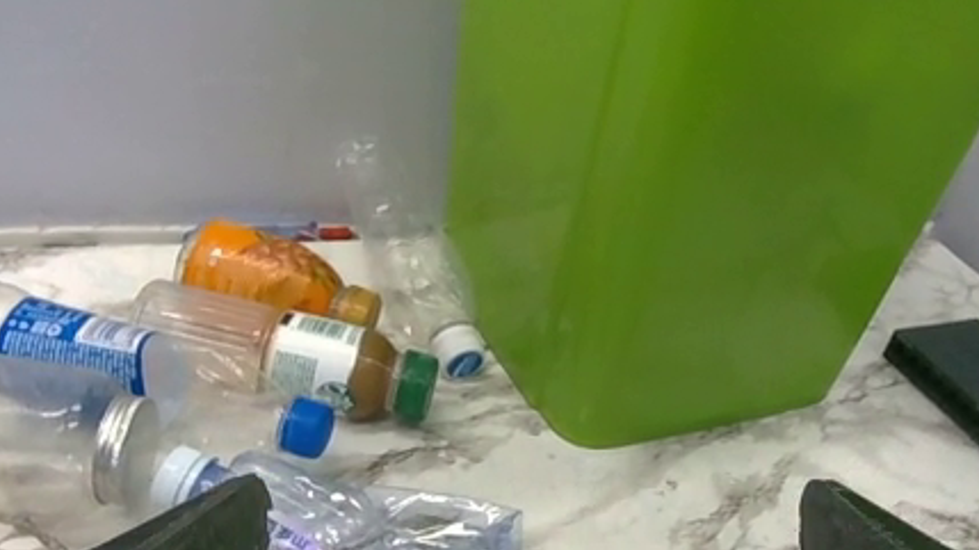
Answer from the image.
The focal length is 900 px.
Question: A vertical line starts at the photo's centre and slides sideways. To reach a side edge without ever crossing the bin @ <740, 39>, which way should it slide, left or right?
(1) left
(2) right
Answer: 1

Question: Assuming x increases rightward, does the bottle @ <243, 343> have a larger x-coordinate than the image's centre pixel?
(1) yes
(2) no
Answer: 2

